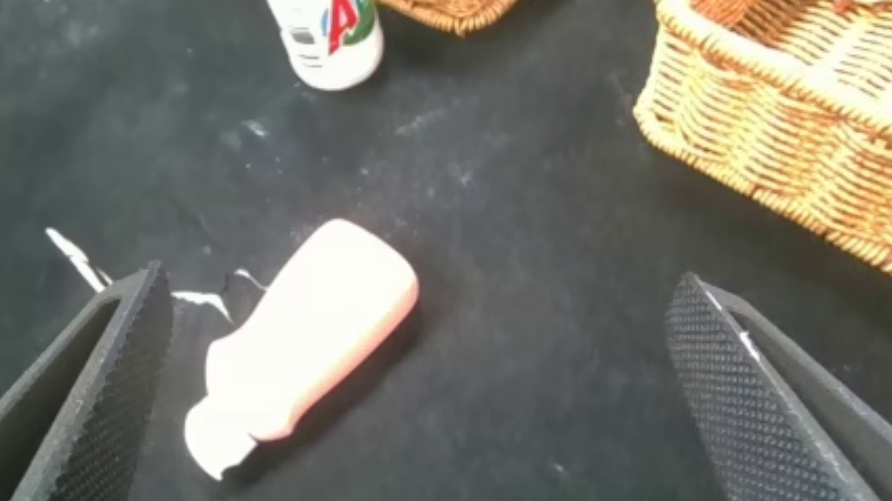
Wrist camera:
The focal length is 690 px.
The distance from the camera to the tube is 28 centimeters.
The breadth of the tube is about 5 centimeters.
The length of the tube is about 12 centimeters.
